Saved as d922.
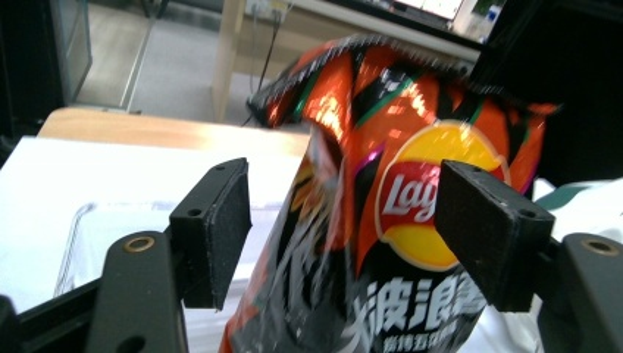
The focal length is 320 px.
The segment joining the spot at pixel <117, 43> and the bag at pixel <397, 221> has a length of 2.55 meters.
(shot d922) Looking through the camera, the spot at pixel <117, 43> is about 2.11 meters away.
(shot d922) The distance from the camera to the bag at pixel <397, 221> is 0.13 meters.
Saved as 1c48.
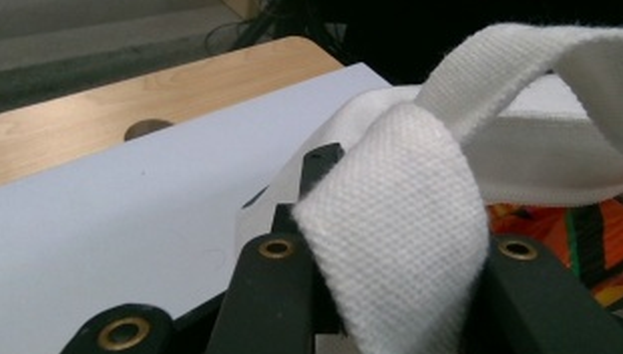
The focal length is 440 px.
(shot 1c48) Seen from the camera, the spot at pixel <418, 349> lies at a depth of 0.07 meters.
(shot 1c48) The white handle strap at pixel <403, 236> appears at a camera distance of 0.07 meters.
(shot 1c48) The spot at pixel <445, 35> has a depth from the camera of 1.21 meters.
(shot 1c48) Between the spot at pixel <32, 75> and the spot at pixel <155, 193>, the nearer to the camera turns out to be the spot at pixel <155, 193>.
